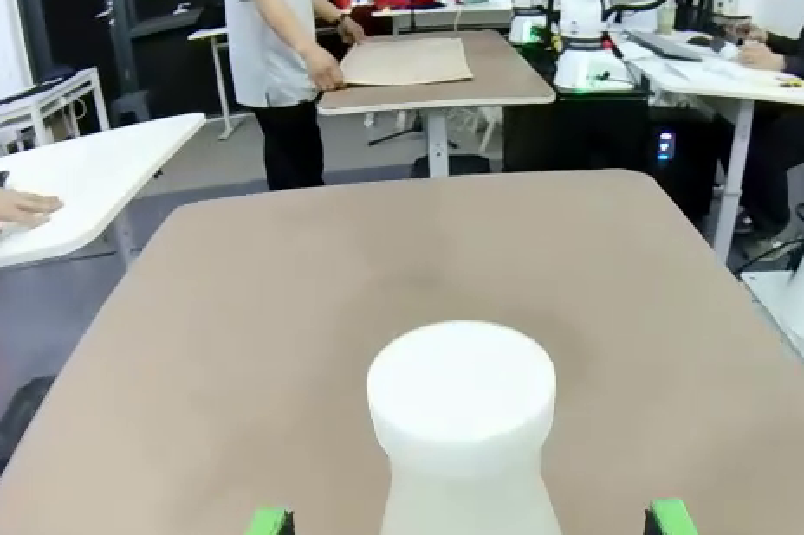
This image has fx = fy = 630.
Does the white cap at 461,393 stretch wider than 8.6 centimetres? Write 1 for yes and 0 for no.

0

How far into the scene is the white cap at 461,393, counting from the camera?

Its depth is about 16.0 centimetres.

